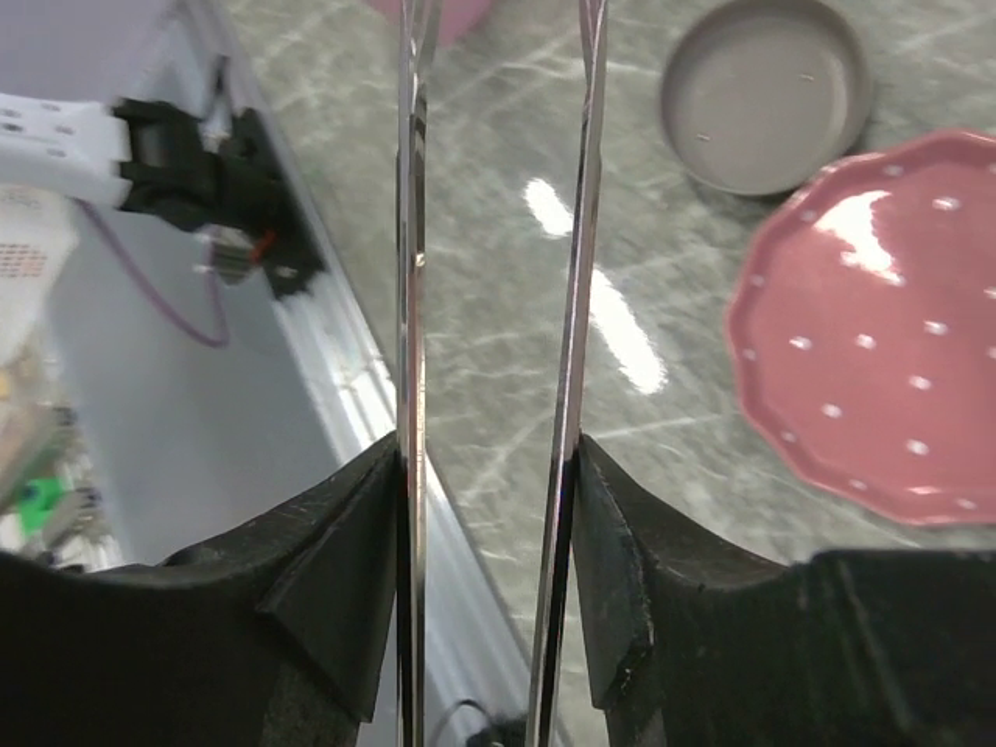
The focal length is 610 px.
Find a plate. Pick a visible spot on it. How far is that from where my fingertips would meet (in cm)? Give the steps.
Where the fingertips would meet: at (487, 446), depth ≈ 14.9 cm
Plate: at (862, 315), depth ≈ 33.1 cm
Ahead = object depth − fingertip depth = 33.1 − 14.9 = 18.2 cm
Right of the fingertips ≈ 19.8 cm
Down from the fingertips ≈ -4.8 cm
Straight-line distance = √(ahead² + right² + down²) = √(18.2² + 19.8² + (-4.8)²) = 27.3 cm
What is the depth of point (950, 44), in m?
0.319
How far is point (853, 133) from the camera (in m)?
0.336
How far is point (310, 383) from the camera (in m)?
0.573
